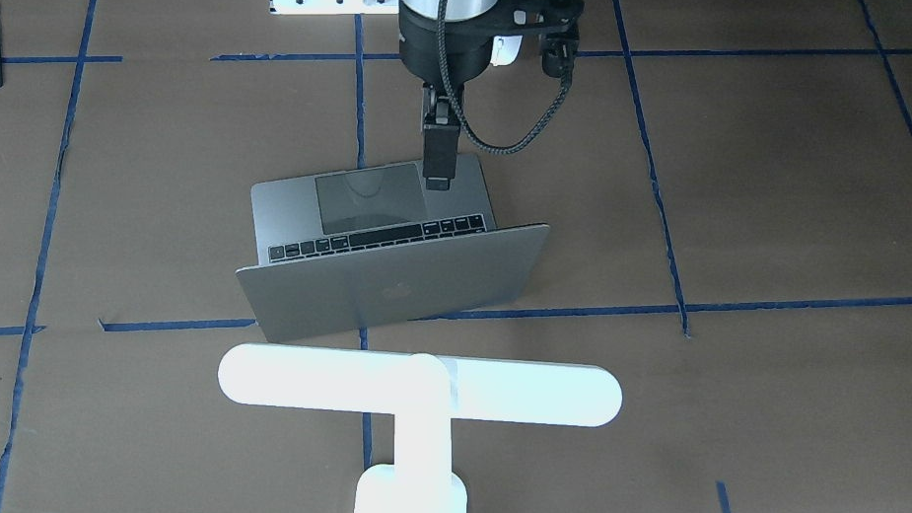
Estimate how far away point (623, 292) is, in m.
0.866
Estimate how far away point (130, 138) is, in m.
0.924
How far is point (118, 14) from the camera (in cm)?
101.2
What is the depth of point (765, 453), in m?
0.787
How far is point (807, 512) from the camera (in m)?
0.765
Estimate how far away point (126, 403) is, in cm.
78.2
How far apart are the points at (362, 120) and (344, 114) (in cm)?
2.7
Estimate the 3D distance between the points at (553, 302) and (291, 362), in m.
0.468
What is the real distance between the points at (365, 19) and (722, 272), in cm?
62.0
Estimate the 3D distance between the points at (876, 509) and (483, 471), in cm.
44.6
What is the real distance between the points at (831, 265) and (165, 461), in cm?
86.1
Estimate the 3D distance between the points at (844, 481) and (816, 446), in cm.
4.5
